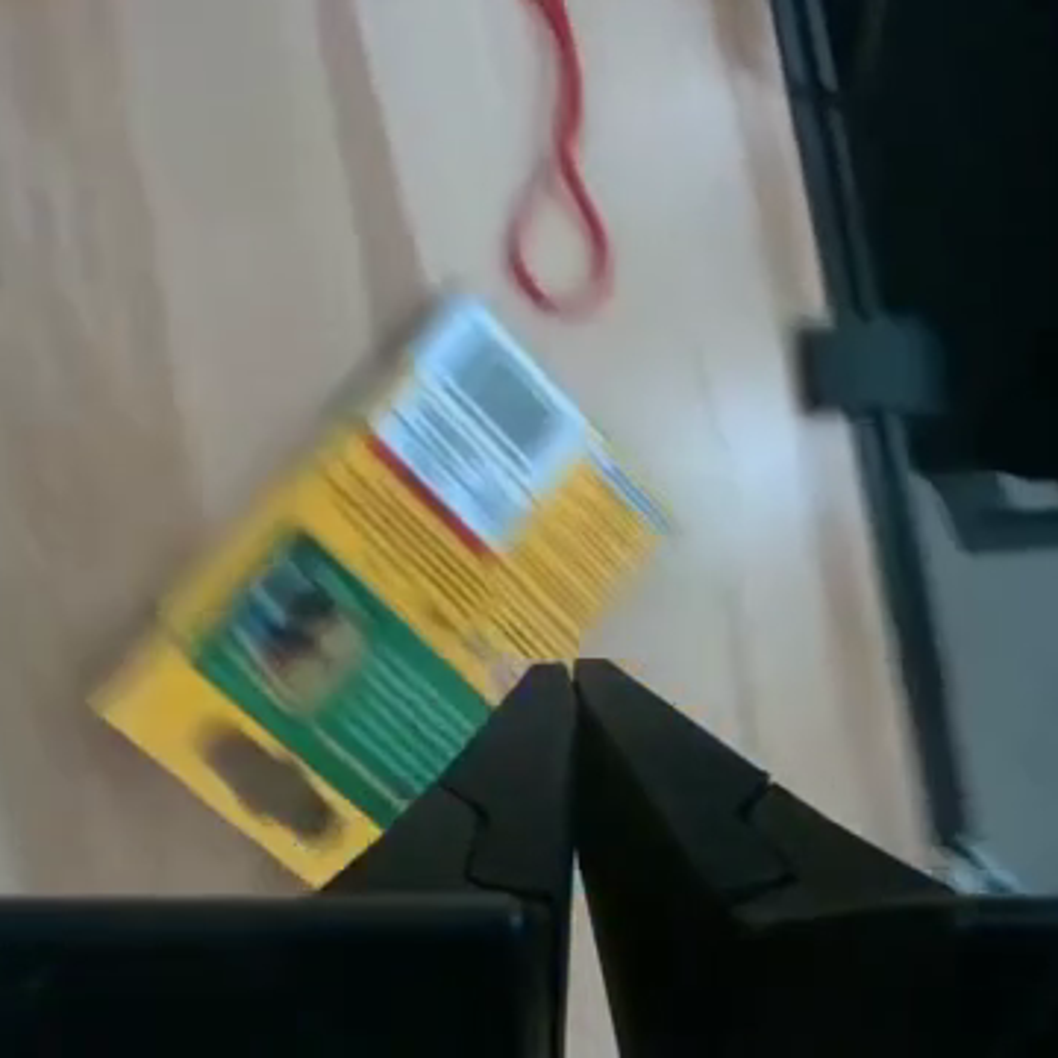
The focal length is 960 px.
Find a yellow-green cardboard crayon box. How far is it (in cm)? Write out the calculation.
Location: (421, 571)
Edges: (208, 801), (575, 408)
Span in pixels = sqrt((575 - 208)^2 + (801 - 408)^2) = 538 px
True span ≈ 11.3 cm
Distance from the camera = focal length * true span / span in pixels = 960 * 11.3 / 538 = 20.2 cm
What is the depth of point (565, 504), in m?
0.213
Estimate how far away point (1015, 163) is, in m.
0.582
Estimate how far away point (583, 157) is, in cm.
23.8
